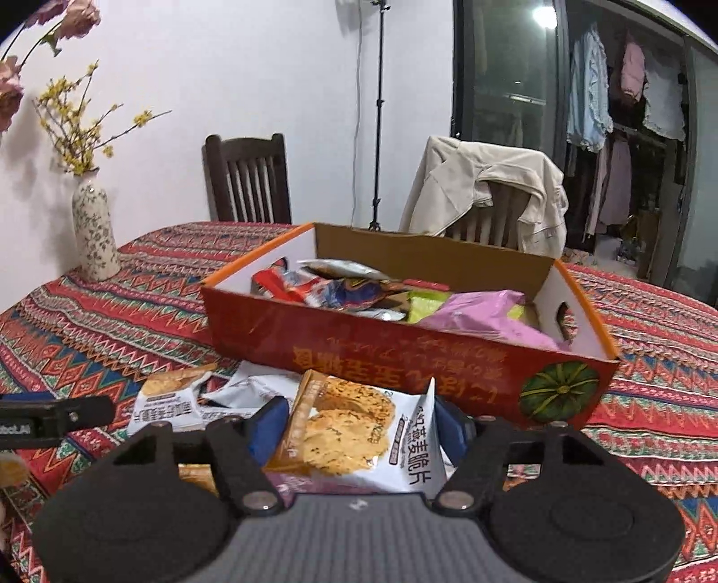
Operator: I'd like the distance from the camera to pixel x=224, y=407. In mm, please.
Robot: It's roughly 218 millimetres from the lens.
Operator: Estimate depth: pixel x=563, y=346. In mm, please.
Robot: That's 266 millimetres.
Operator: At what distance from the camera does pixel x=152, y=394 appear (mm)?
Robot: Estimated at 207 millimetres.
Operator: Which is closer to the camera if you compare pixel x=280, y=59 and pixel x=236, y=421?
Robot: I'd say pixel x=236, y=421.
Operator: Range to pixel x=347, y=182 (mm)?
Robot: Roughly 1645 millimetres.
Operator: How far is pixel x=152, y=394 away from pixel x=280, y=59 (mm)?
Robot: About 1262 millimetres apart.
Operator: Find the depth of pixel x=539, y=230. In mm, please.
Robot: About 987 millimetres.
